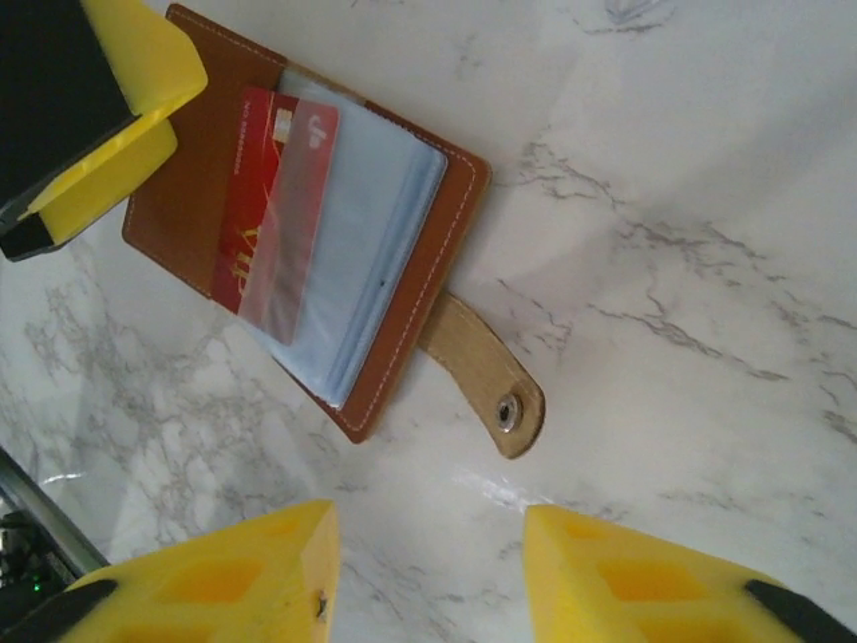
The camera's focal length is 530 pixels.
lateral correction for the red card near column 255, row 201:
Left.
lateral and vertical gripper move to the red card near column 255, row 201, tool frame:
Left: 7 centimeters, up: 3 centimeters.
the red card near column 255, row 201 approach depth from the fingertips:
13 centimeters.
